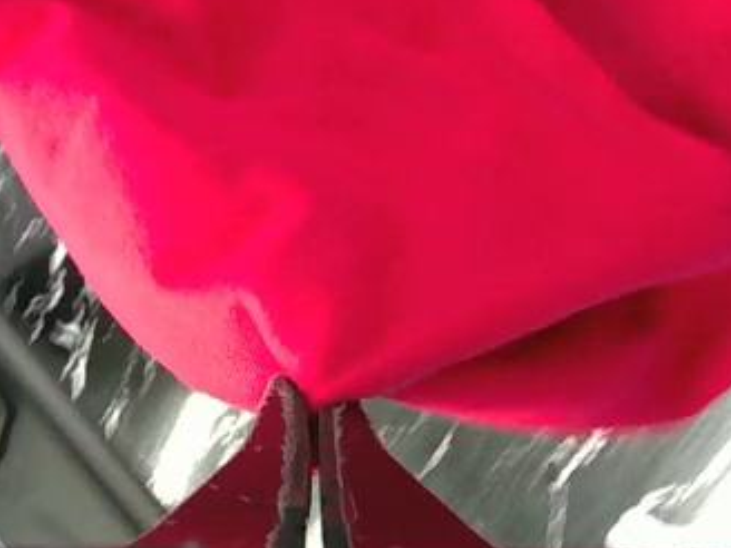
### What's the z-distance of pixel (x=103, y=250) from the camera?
about 15.9 centimeters

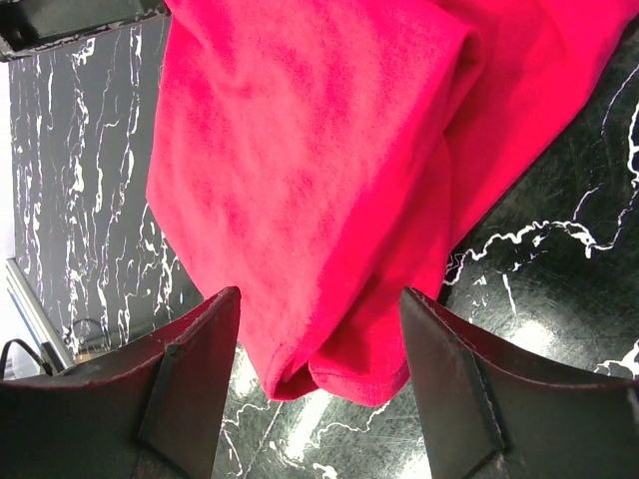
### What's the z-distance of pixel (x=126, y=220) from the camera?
about 38.3 centimeters

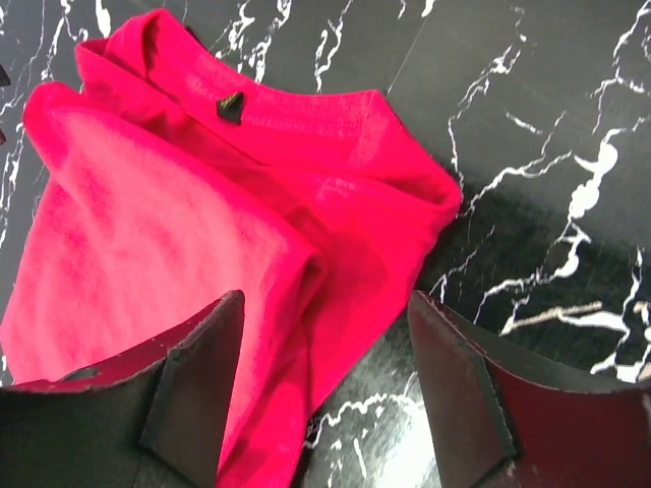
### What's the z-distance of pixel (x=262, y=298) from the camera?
about 16.1 centimeters

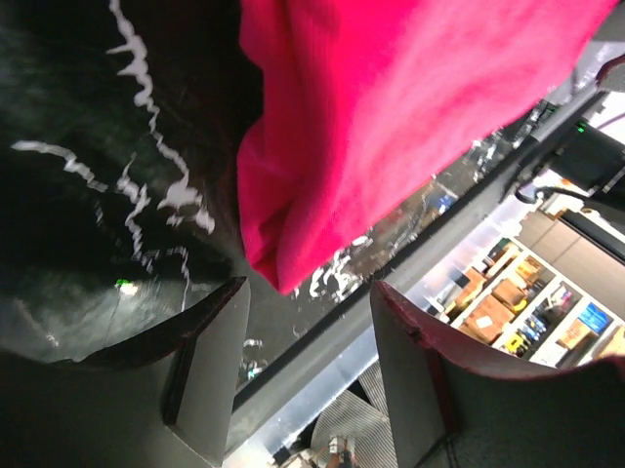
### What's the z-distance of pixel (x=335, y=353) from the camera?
about 40.4 centimeters

